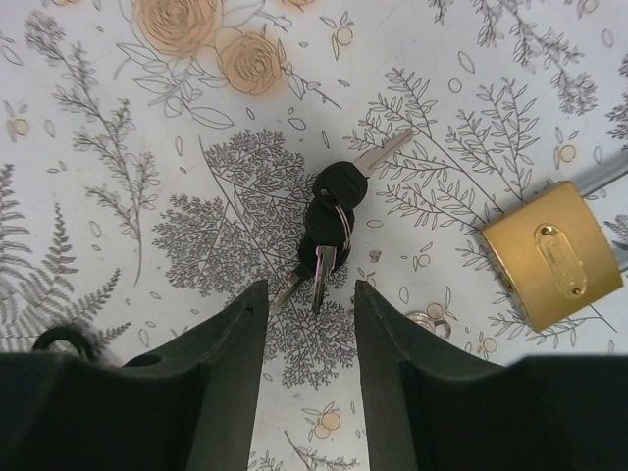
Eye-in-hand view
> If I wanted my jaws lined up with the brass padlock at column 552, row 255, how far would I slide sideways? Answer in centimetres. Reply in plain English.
The lateral shift required before the jaws line up with the brass padlock at column 552, row 255 is 10.8 centimetres right.
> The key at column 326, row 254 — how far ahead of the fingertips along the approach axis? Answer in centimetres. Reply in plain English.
Along the tool axis, the key at column 326, row 254 sits beyond the tool tip by 2.7 centimetres.
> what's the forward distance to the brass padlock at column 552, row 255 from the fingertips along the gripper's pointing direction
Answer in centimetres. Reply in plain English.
Ignoring sideways offset, the brass padlock at column 552, row 255 is ahead of the fingertips along the tool axis by 2.4 centimetres.
